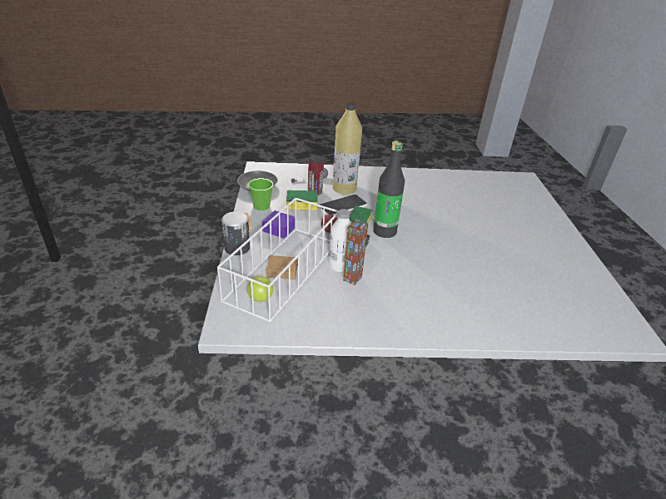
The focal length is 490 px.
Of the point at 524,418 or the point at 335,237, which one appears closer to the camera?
the point at 335,237

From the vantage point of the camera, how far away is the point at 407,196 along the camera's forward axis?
173.5 cm

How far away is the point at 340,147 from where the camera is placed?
1629 mm

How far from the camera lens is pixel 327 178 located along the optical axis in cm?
181.3

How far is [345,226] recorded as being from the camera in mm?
1296

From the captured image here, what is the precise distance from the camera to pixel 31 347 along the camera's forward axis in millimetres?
2268

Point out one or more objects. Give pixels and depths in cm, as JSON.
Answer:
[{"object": "bottle", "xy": [390, 195], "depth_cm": 143.0}, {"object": "can", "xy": [315, 174], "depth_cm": 165.0}]

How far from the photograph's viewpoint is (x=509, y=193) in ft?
5.89

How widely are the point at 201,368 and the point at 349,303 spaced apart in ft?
4.00

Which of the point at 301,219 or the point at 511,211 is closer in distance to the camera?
the point at 301,219

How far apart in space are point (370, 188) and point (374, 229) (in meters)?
0.28

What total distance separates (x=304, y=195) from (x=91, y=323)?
4.772 ft

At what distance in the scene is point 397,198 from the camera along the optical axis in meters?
1.44

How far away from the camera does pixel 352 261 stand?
1.29 meters

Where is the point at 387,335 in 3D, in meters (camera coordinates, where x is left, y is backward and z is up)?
(-0.133, -1.185, -0.210)

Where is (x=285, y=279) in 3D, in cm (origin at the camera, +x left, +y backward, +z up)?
(12.9, -133.5, -8.1)

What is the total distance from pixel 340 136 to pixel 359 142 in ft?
0.22

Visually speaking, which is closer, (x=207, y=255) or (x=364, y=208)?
(x=364, y=208)
